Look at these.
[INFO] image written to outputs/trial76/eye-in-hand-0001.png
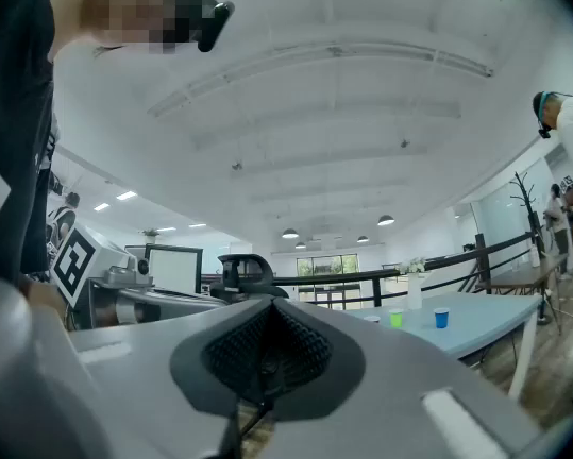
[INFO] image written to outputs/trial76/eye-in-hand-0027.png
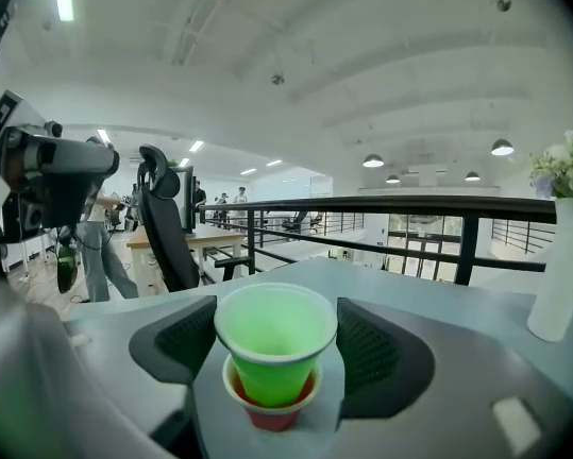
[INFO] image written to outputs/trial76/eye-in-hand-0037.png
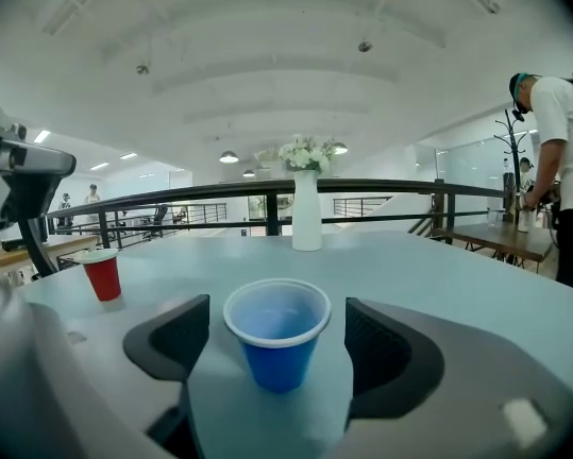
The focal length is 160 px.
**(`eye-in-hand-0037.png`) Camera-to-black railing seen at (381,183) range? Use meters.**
approx. 0.87 metres

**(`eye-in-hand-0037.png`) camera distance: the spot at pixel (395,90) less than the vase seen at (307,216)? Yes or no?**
no

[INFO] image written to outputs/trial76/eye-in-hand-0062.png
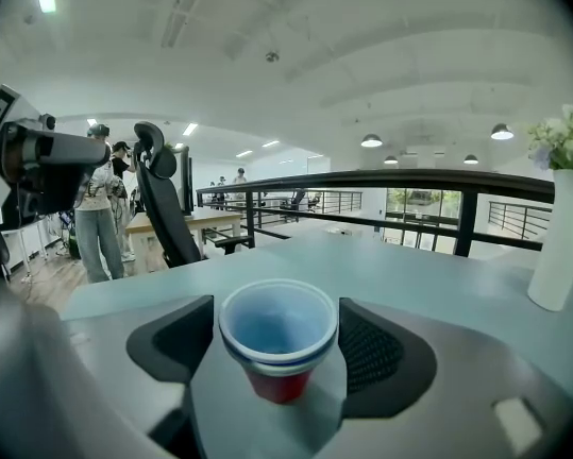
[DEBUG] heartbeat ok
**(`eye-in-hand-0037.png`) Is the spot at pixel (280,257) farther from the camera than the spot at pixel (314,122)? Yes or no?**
no

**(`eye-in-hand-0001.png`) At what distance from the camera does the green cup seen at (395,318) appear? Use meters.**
approx. 0.68 metres

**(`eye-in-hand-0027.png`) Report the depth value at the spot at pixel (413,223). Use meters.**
approx. 6.07 metres

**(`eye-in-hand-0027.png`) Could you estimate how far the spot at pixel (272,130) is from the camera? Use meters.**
approx. 3.36 metres

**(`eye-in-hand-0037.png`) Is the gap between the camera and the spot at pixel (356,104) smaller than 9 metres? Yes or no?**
yes

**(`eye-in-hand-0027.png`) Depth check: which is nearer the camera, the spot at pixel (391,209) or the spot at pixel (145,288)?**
the spot at pixel (391,209)

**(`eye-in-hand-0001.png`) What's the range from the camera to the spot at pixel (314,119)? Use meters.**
approx. 2.51 metres

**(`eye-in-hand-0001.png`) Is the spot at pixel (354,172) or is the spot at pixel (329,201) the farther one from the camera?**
the spot at pixel (329,201)

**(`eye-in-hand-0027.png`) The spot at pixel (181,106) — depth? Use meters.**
approx. 1.95 metres

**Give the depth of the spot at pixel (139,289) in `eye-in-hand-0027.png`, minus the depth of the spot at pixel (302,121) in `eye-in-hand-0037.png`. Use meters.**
-3.67 metres

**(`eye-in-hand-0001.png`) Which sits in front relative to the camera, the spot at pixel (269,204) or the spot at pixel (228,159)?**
the spot at pixel (228,159)

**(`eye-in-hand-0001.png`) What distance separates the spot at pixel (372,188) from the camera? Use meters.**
approx. 4.90 metres

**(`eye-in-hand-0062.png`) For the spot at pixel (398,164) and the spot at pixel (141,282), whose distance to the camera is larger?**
the spot at pixel (398,164)

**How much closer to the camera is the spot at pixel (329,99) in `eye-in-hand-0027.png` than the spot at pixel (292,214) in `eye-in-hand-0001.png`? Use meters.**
3.35 metres

